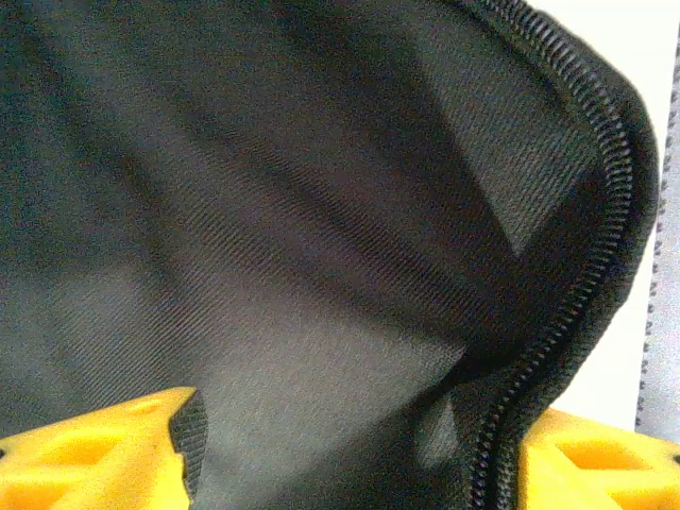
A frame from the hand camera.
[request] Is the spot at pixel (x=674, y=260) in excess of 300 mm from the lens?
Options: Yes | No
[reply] Yes
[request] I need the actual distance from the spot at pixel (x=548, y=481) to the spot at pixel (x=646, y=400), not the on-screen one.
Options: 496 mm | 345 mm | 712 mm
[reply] 712 mm
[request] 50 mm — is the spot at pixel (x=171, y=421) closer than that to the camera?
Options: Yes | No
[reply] No
